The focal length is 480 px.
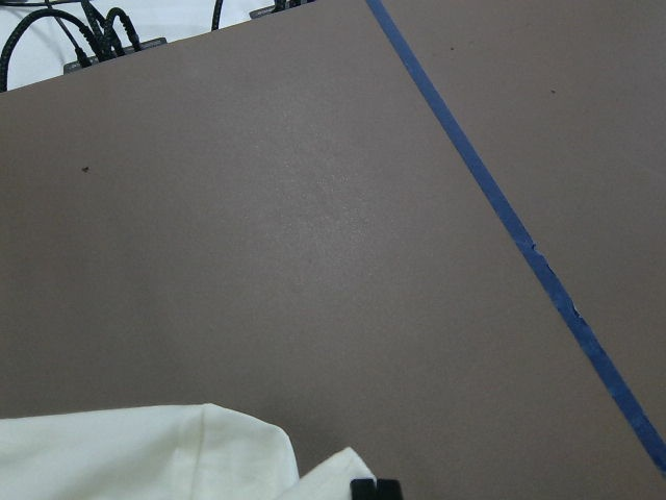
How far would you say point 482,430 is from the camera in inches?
8.91

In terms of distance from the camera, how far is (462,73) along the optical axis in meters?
0.32

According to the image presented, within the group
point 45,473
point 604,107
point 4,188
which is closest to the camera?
point 45,473

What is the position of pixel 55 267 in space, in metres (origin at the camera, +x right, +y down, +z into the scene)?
(-0.148, 0.010, 0.255)

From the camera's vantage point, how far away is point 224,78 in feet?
1.03

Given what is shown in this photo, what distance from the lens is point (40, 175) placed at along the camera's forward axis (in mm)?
280

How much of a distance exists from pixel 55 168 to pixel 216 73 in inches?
4.52

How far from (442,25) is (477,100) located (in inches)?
2.72

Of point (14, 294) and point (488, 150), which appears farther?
point (488, 150)

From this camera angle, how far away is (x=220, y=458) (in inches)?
8.15

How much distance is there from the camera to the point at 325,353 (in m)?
0.24

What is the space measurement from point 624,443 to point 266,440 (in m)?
0.17

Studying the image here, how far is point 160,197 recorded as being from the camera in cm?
27.5

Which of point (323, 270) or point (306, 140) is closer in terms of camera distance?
point (323, 270)

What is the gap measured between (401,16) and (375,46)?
0.04 m

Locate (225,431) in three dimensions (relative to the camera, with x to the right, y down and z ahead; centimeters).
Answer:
(-4.8, 8.0, 21.1)

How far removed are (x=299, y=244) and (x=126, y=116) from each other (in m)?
0.14

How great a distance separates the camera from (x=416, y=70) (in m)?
0.32

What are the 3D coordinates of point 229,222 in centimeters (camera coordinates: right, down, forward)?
(-5.9, -1.5, 26.9)

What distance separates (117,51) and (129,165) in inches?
5.06

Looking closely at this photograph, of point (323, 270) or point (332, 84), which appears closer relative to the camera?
point (323, 270)

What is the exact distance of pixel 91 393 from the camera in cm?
22.9

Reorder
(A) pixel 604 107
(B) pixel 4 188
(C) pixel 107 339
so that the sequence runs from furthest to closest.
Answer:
1. (A) pixel 604 107
2. (B) pixel 4 188
3. (C) pixel 107 339
